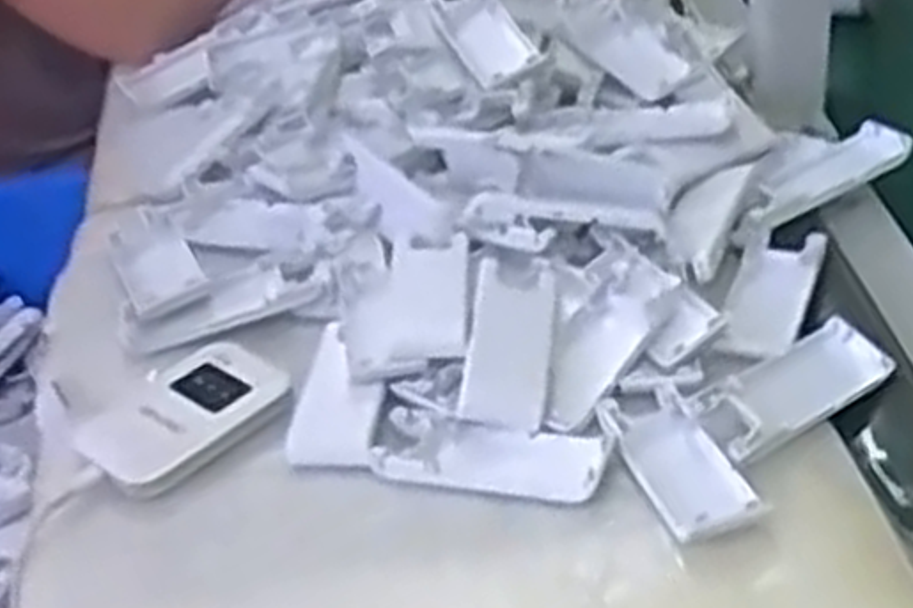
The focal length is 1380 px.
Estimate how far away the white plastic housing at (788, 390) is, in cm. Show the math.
Edge pixels: (710, 435), (874, 343)
True size ≈ 8.4 cm
Size in pixels = √((874 − 710)² + (435 − 343)²) = 188 px
Depth = focal length × true size ÷ size in pixels = 1380 × 8.4 ÷ 188 = 61.7 cm
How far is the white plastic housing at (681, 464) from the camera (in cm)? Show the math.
Edge pixels: (610, 398), (716, 536)
True size ≈ 7.4 cm
Size in pixels = √((716 − 610)² + (536 − 398)²) = 174 px
Depth = focal length × true size ÷ size in pixels = 1380 × 7.4 ÷ 174 = 58.7 cm
